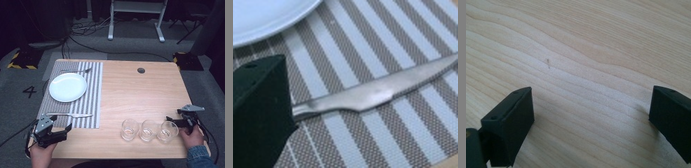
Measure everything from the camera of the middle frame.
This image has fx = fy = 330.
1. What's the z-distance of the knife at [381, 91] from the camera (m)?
roughly 0.223 m
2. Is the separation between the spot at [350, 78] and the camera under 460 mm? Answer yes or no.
yes
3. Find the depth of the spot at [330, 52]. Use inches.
roughly 10.1 in
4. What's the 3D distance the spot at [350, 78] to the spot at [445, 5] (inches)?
roughly 4.8 in
